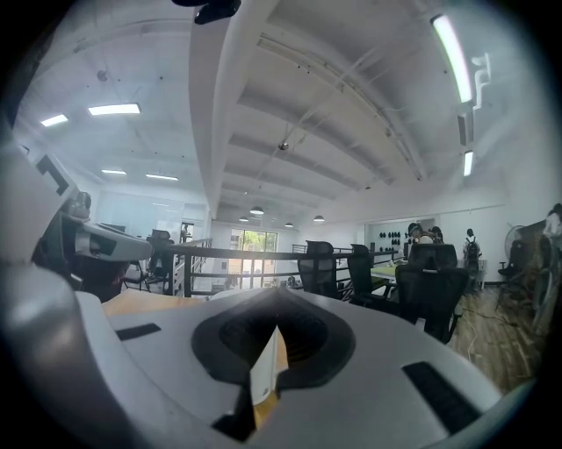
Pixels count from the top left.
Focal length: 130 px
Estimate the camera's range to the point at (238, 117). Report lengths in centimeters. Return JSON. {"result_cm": 240.0}
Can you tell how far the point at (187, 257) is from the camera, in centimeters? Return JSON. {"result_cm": 98.4}
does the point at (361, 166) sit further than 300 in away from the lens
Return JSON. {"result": false}
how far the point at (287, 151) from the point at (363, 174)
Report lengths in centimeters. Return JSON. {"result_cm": 297.6}
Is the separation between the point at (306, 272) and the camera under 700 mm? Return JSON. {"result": false}
